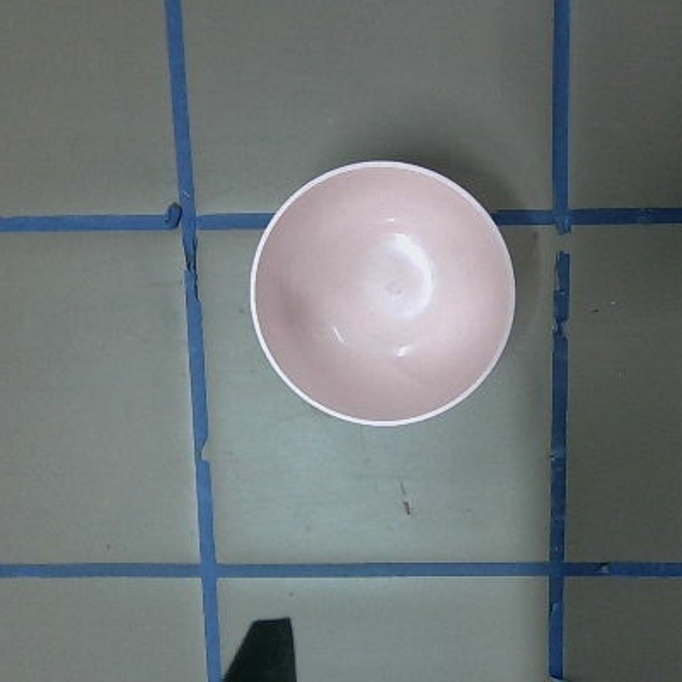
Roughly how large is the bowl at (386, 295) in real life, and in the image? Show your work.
True size ≈ 14.9 cm
Edges: (382, 162), (382, 425)
Apparent size = 425 - 162 = 263 px
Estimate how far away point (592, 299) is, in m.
0.509
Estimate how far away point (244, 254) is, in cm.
50.8
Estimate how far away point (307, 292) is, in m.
0.491
